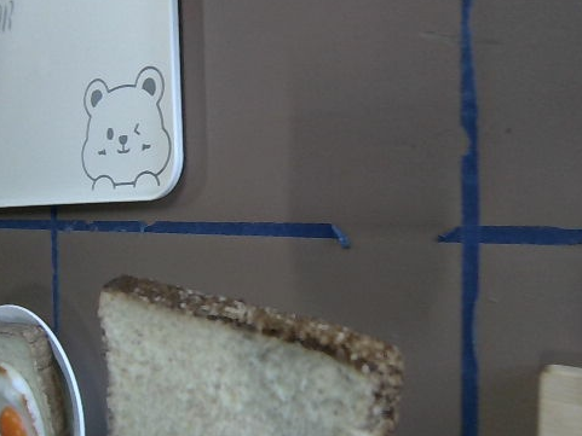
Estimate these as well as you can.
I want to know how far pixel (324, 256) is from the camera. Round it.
15 in
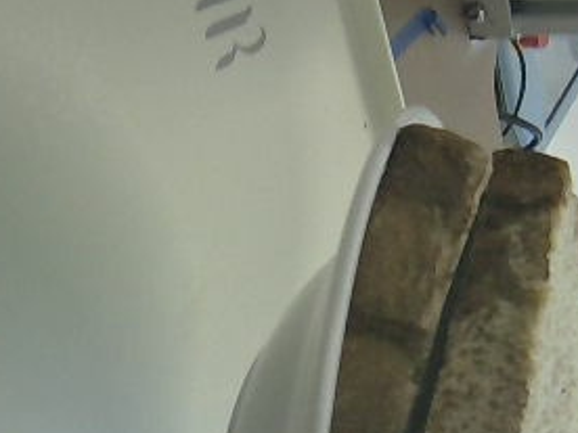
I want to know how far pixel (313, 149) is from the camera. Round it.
15 in
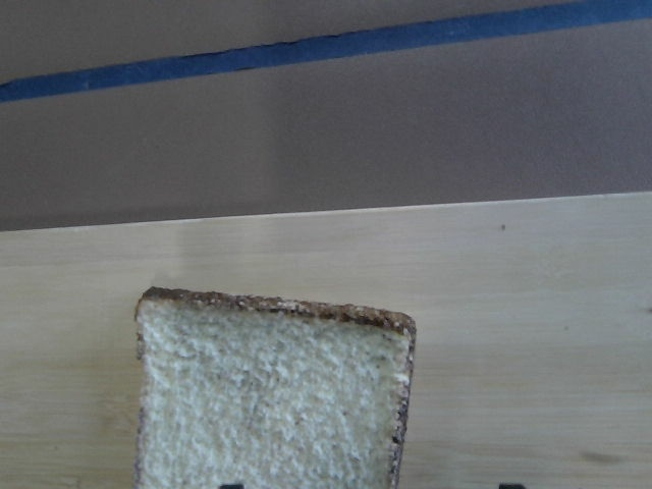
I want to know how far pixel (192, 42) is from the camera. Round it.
8 in
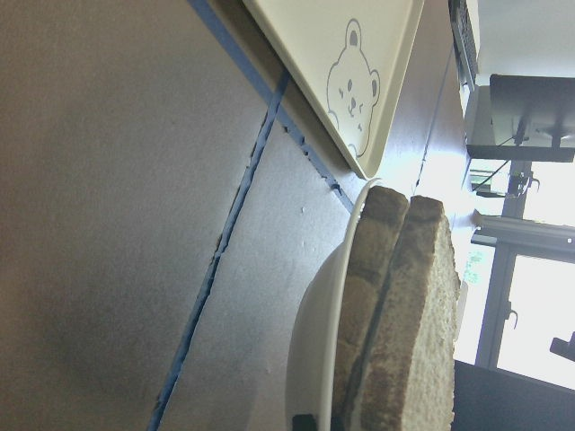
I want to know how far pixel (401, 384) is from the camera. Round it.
6 in
